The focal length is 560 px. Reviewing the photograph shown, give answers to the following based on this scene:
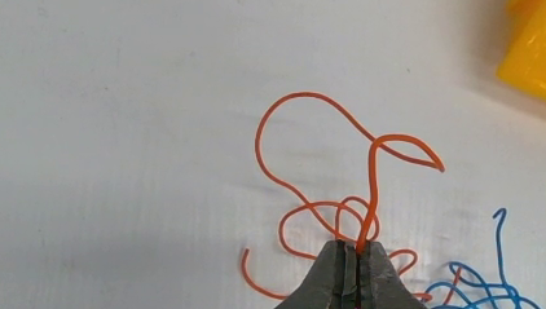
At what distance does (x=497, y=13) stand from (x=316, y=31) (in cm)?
10.6

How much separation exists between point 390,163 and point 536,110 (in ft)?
0.301

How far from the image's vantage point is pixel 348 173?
28.5 cm

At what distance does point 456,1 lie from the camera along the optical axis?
305 millimetres

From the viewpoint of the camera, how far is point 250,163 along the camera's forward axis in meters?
0.284

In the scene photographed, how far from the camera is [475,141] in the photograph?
0.953ft

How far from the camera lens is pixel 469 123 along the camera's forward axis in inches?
11.51

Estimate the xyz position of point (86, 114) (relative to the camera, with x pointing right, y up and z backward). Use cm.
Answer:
(-8.9, 1.9, -28.6)

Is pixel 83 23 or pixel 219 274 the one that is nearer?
pixel 219 274

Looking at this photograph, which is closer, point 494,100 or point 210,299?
point 210,299

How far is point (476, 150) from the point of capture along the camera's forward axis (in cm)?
29.0

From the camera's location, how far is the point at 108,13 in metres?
0.296

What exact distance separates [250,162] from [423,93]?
0.100 meters

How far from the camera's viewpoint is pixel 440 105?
0.294m

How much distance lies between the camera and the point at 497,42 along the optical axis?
0.302 metres

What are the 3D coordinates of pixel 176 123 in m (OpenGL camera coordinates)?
(-0.047, 0.015, -0.287)

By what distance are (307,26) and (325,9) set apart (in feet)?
0.046

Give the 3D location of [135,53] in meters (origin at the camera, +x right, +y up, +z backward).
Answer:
(-0.067, 0.050, -0.293)

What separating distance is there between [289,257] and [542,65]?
0.517 ft
